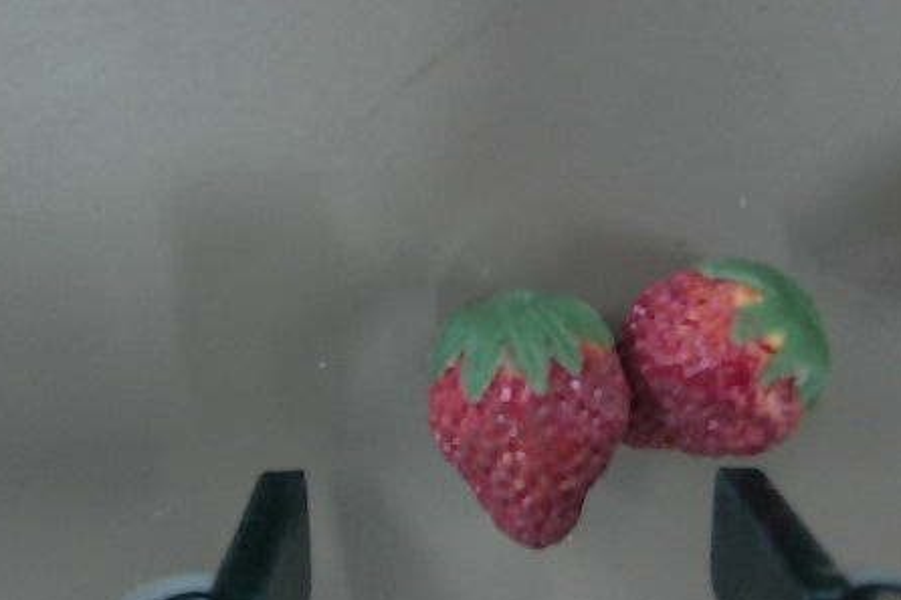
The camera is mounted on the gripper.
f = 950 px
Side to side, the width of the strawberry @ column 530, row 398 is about 3.0cm.
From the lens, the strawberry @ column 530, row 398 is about 13.7cm away.
